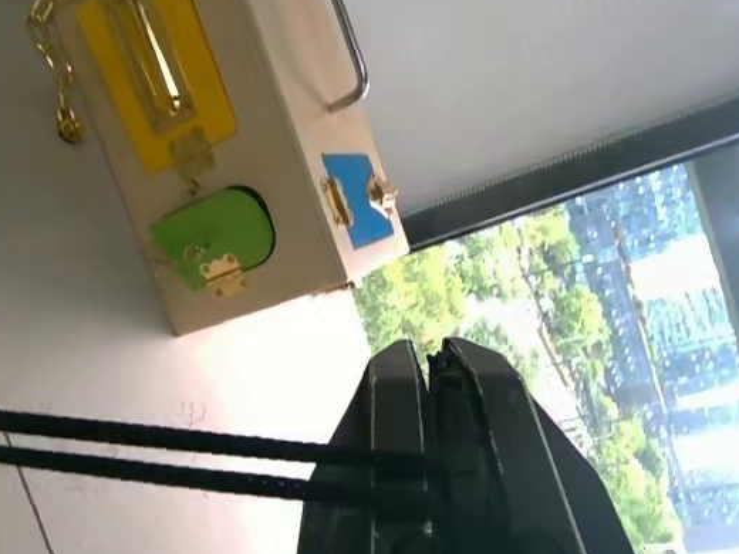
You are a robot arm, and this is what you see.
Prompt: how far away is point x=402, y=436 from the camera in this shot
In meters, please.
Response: 0.071 meters.

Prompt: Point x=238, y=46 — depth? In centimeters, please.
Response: 30.0 centimeters.

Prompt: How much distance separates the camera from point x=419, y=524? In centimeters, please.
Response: 6.2 centimeters.

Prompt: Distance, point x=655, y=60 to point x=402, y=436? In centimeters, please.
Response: 85.7 centimeters.

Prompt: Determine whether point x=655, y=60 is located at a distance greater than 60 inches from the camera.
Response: No.

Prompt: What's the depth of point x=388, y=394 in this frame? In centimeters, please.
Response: 7.9 centimeters.

